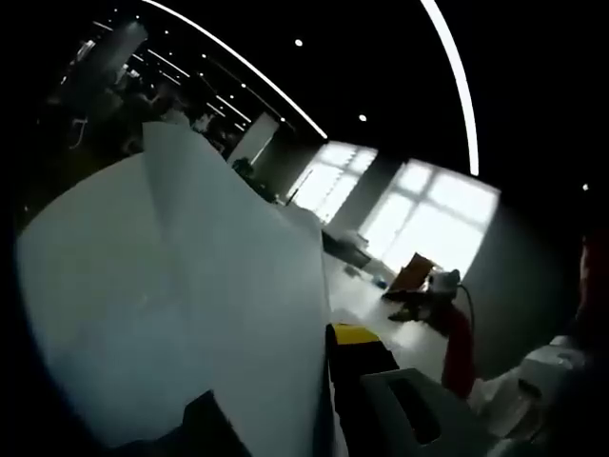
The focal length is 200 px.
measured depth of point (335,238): 3.228m
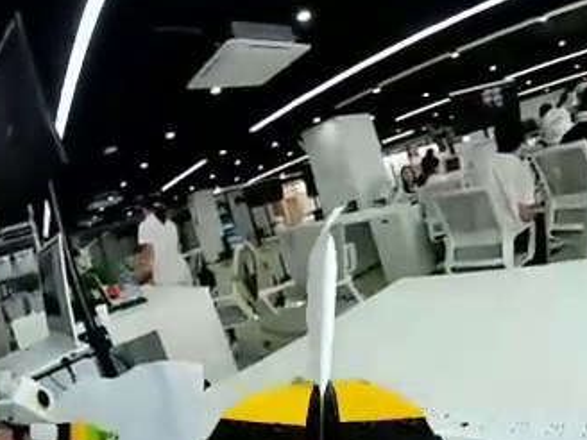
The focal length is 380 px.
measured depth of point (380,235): 3.723m
